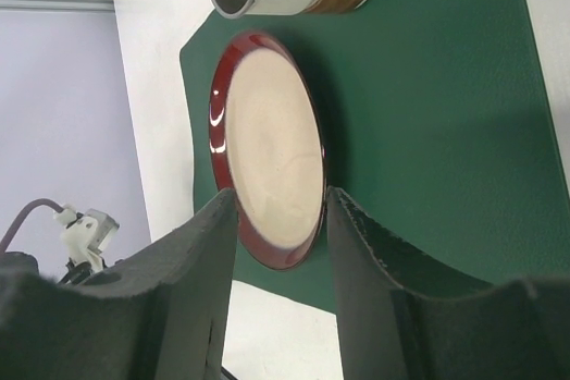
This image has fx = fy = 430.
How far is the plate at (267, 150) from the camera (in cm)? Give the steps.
Real size ~ 19.4 cm
Opposite edges: (244, 33), (288, 266)
Size in pixels = sqrt((288 - 244)**2 + (266 - 33)**2) = 237 px
Depth = focal length * real size / size in pixels = 430 * 19.4 / 237 = 35.2 cm
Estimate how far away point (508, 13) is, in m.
0.185
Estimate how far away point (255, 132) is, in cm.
38.6
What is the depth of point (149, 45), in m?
0.698
